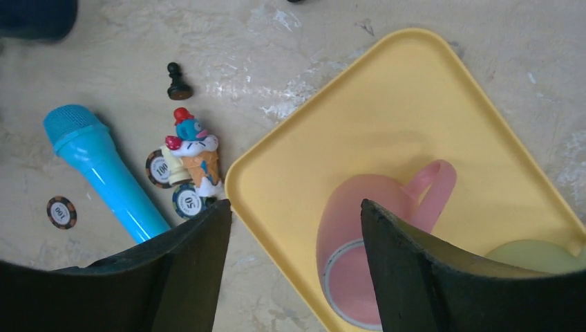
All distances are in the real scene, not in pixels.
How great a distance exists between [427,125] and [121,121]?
29.0 centimetres

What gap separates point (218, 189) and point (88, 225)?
0.610ft

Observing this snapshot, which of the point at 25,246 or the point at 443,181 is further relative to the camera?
the point at 25,246

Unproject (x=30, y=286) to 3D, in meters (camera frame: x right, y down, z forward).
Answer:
(-0.037, 0.016, 0.041)

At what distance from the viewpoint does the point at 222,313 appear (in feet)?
1.05

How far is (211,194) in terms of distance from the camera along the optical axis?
0.875ft

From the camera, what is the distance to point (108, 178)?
0.28 meters

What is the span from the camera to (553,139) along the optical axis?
0.22 m

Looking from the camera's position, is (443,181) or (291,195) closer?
(443,181)

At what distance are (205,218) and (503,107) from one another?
0.23 m

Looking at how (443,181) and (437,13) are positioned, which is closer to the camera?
(443,181)

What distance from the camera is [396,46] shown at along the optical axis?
23.0cm

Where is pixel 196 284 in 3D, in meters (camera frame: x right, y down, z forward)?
(-0.033, 0.037, 0.096)

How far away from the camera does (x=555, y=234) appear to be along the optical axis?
231 millimetres

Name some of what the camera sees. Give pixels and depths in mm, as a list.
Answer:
- chess pawn [178,83]: 269 mm
- pink mug [345,218]: 183 mm

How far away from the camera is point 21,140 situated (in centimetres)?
33.9

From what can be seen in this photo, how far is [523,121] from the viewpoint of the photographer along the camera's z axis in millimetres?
224

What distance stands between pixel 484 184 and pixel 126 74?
337mm
